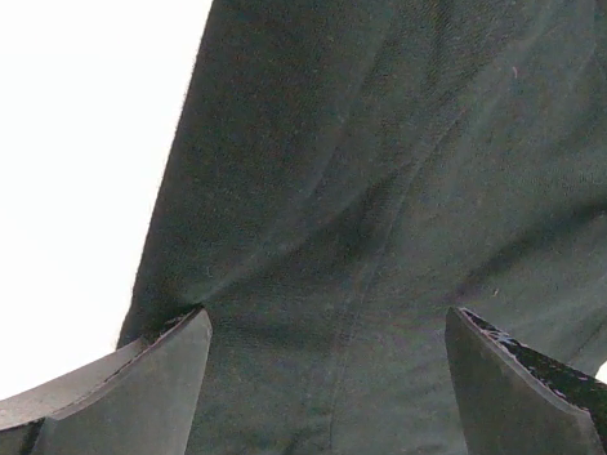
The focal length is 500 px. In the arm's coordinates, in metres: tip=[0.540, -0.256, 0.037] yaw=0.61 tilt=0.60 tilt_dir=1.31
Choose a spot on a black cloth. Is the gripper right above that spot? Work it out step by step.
Black cloth: at (427, 126)
Going straight down, the gripper lands at: (307, 307)
Gap right in the image ≈ 0.033 m
Gap up in the image ≈ 0.054 m
Image right, in the arm's axes = (cos(yaw), sin(yaw)) = (cos(0.61), sin(0.61)) = (0.820, 0.573)
Image up, in the arm's axes = (-sin(yaw), cos(yaw)) = (-0.573, 0.820)
Move = gap right × image right + gap up × image up = 0.033 × (0.820, 0.573) + 0.054 × (-0.573, 0.820) = (-0.004, 0.063) m
Target = tip + move = (0.540, -0.256) + (-0.004, 0.063) = (0.536, -0.193) m
Length of the move = √((-0.004)² + 0.063²) = 0.063 m
Lined up (within 0.02 m)? 0.063 ≥ 0.02, so no
